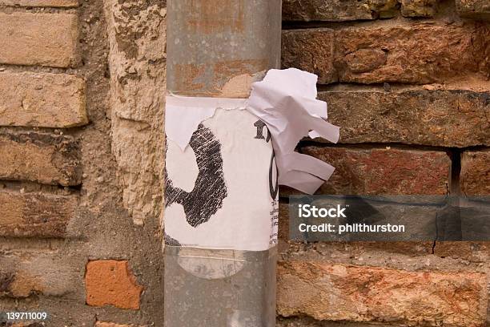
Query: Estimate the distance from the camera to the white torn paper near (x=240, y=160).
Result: roughly 94.2cm
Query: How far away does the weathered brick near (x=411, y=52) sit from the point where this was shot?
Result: roughly 97.6cm
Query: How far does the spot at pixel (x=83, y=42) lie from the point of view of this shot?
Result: roughly 106.5cm
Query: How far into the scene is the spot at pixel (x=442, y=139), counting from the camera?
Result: roughly 96.9cm
